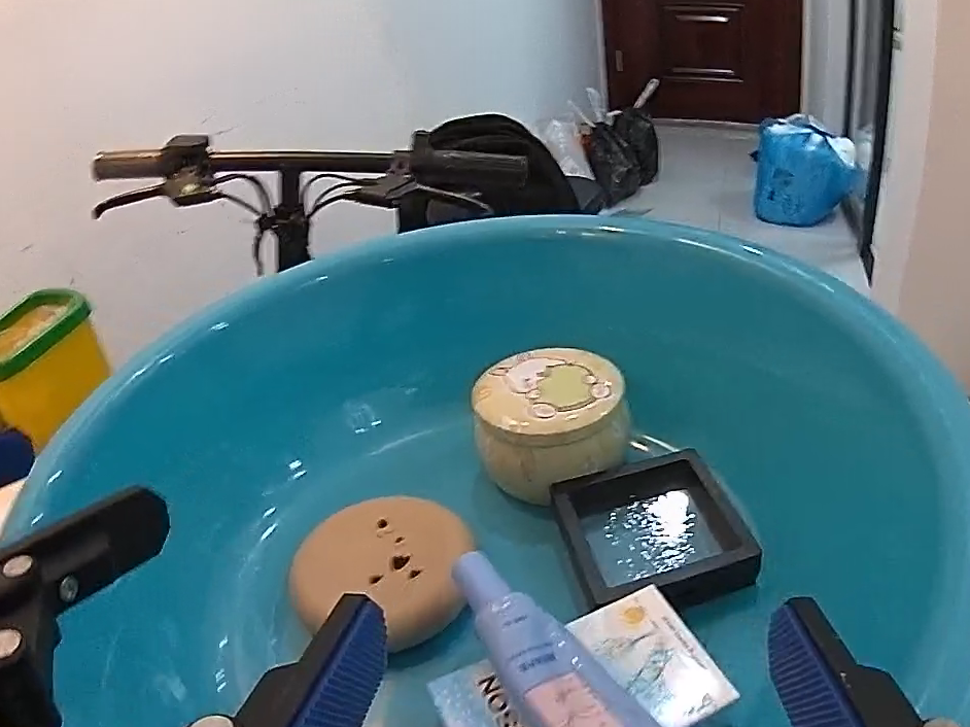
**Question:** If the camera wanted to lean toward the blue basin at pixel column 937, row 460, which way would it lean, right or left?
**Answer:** right

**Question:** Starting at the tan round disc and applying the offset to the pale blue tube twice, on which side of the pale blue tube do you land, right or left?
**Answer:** right

